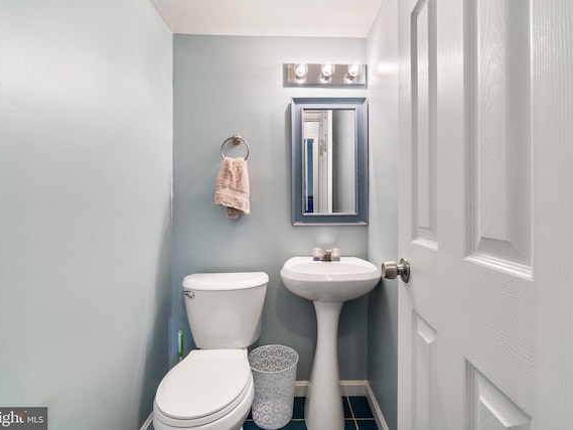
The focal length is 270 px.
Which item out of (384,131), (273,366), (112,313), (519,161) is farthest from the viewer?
(273,366)

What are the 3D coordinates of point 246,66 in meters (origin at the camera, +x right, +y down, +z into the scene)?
(-0.24, -0.91, 1.68)

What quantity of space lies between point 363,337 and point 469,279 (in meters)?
1.43

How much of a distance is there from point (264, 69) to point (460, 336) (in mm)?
1705

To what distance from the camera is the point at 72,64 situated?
907mm

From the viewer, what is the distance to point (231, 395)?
1.05 meters

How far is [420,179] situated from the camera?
608mm

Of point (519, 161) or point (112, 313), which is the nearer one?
point (519, 161)

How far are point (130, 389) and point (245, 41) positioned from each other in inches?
76.1

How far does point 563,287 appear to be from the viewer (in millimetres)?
254

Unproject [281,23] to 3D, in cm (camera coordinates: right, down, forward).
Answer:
(-2, -111, 157)

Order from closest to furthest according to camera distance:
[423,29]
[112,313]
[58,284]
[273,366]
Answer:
[423,29]
[58,284]
[112,313]
[273,366]

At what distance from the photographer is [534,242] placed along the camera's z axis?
0.97 ft

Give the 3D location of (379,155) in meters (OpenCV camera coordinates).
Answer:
(0.50, -0.32, 1.43)

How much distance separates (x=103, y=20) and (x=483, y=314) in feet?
4.82

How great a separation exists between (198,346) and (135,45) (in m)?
1.51

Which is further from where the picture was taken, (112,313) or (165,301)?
(165,301)

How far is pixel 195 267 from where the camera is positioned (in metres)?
1.69

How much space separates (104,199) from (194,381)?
81cm

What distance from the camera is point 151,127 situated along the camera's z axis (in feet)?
4.69

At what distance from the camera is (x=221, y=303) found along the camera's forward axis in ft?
4.73

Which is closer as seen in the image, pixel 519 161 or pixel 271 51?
pixel 519 161

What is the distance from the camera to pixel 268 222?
5.56ft
